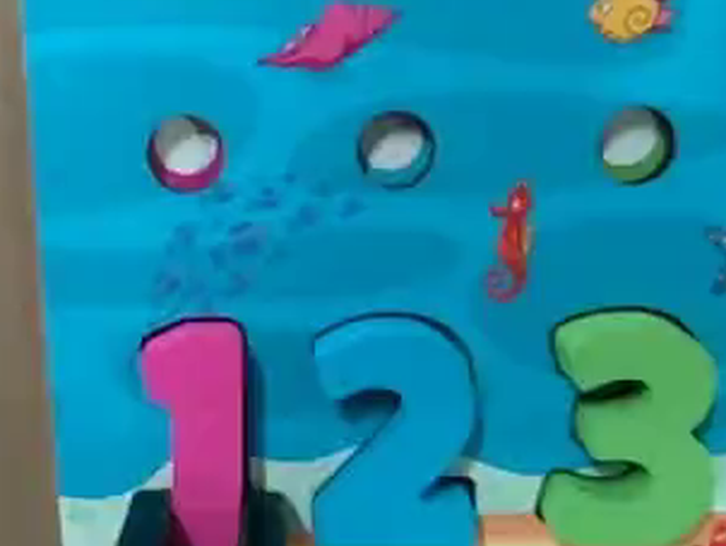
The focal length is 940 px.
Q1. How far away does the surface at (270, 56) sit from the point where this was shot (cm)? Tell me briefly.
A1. Estimated at 14 centimeters.

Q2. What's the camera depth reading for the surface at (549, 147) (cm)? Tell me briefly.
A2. Somewhere near 14 centimeters.

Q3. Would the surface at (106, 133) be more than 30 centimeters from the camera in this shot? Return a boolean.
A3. false

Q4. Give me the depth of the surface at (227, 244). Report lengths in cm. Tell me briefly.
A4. It's roughly 14 centimeters from the lens.

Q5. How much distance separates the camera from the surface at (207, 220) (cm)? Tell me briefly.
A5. Looks like 14 centimeters.

